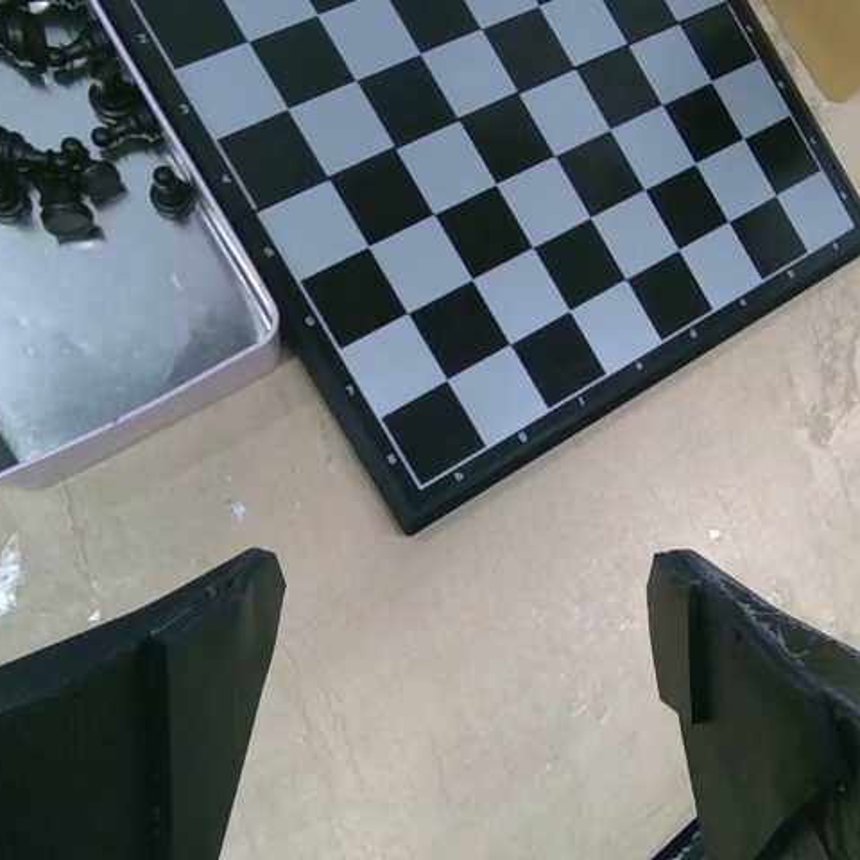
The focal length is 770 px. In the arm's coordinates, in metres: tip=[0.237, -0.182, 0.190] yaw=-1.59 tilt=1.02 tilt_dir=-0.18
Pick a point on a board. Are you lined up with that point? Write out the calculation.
Board: at (533, 192)
Going straight down, the gripper lands at: (380, 567)
Gap right in the image ≈ 0.059 m
Gap up in the image ≈ 0.161 m
Image right, in the arm's axes = (cos(yaw), sin(yaw)) = (cos(-1.59), sin(-1.59)) = (-0.019, -1.000)
Image up, in the arm's axes = (-sin(yaw), cos(yaw)) = (1.000, -0.019)
Move = gap right * image right + gap up * image up = 0.059 * (-0.019, -1.000) + 0.161 * (1.000, -0.019) = (0.160, -0.062) m
Target = tip + move = (0.237, -0.182) + (0.160, -0.062) = (0.397, -0.244) m
Distance to move = sqrt(0.160^2 + (-0.062)^2) = 0.172 m
Lined up (within 0.02 m)? 0.172 >= 0.02, so no
